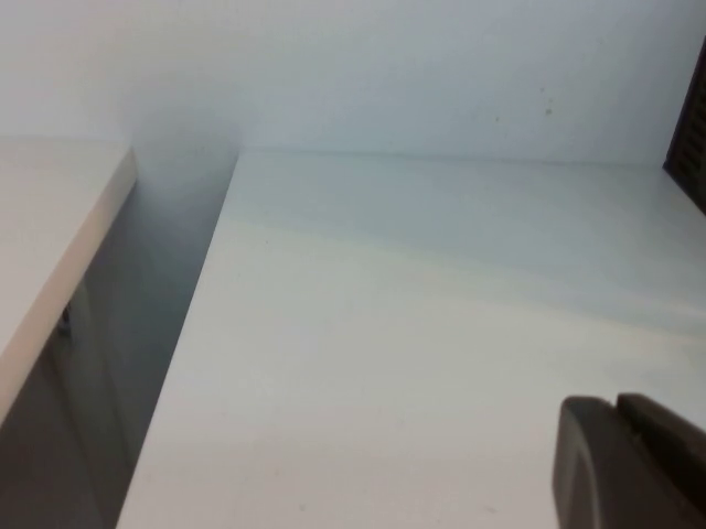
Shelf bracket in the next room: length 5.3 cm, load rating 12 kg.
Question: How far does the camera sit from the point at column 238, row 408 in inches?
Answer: approx. 13.1 in

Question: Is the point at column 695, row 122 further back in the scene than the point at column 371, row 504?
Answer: yes

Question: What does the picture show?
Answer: It shows a mostly empty white tabletop against a pale wall, with another light surface across a gap on the left and dark objects at the right edge.

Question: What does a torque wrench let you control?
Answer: How tightly a bolt is turned

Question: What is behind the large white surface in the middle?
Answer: A pale wall is behind it.

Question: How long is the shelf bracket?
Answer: The shelf bracket is 5.3 cm long.

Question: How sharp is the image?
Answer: Slightly soft and hazy

